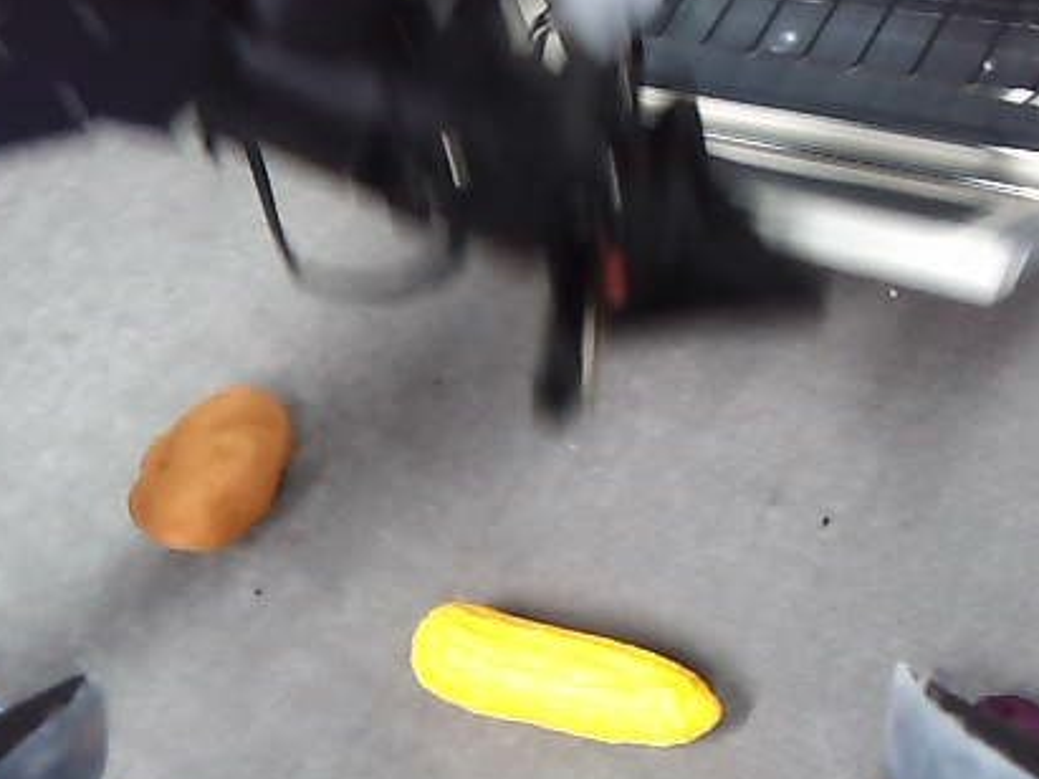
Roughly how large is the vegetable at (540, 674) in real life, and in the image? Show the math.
Physical span ~ 13.2 cm
Edge pixels: (413, 642), (719, 720)
Span in the image = sqrt((719 - 413)**2 + (720 - 642)**2) = 316 px
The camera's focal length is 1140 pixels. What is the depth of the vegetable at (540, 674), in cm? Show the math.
Depth = focal length * physical span / span in the image = 1140 * 13.2 / 316 = 47.6 cm
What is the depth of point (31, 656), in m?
0.616
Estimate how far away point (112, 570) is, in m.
0.623
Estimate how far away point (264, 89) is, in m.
0.295
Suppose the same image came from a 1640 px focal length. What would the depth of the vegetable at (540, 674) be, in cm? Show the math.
Depth = focal length * physical span / span in the image = 1640 * 13.2 / 316 = 68.5 cm
